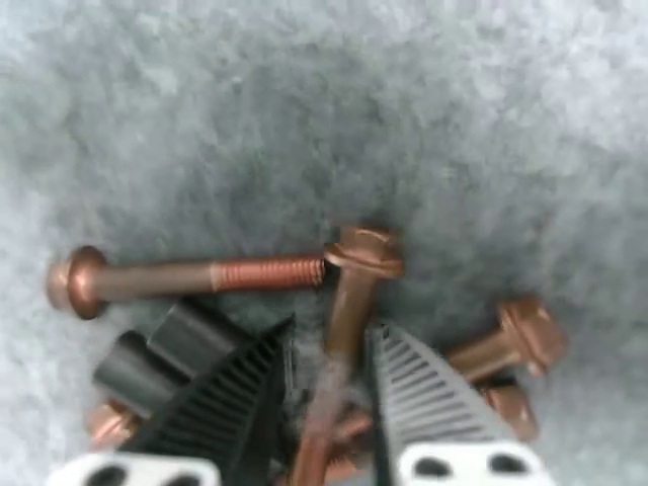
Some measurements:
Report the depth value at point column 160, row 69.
10.7 cm from the camera.

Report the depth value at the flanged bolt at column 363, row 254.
10.4 cm from the camera.

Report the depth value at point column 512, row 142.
10.1 cm from the camera.

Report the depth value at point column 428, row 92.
10.0 cm from the camera.

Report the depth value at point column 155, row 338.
12.1 cm from the camera.

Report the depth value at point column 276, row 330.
11.8 cm from the camera.

